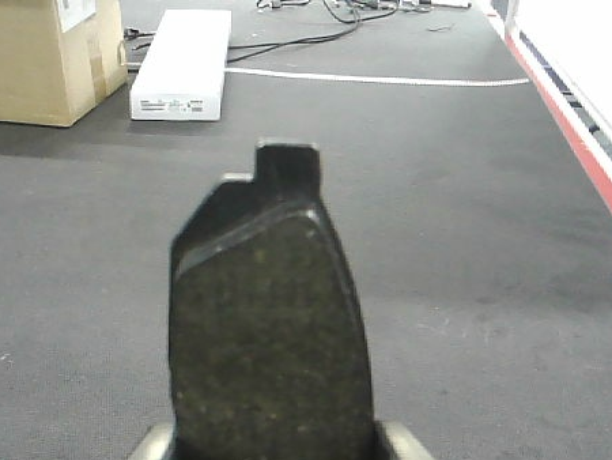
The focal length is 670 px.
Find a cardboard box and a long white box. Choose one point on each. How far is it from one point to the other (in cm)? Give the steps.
Cardboard box: pixel (38, 61), depth ≈ 98.0 cm
Long white box: pixel (177, 85), depth ≈ 107.0 cm
Gap across the image ≈ 18.7 cm
Depth gap = 107.0 − 98.0 = 9.0 cm
Straight-line distance = √(gap across the image² + depth gap²) = √(18.7² + 9.0²) = 20.8 cm
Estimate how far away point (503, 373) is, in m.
0.579
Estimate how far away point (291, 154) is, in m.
0.113
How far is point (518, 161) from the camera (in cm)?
96.2
